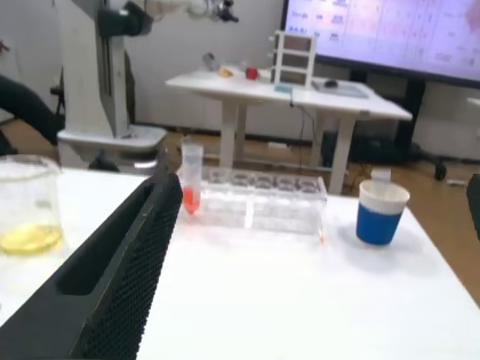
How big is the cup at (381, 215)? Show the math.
Physical span ≈ 10.3 cm
Endpoints: (378, 245), (386, 181)
Span in the image = √((386 - 378)² + (245 - 181)²) = 64 px
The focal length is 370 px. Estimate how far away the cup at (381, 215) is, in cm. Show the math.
Distance = focal length · physical span / span in the image = 370 · 10.3 / 64 = 59.5 cm
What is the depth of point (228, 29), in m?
3.20
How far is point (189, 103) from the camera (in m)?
3.49
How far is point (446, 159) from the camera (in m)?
3.79
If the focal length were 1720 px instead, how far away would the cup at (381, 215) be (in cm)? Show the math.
Distance = focal length · physical span / span in the image = 1720 · 10.3 / 64 = 276.8 cm
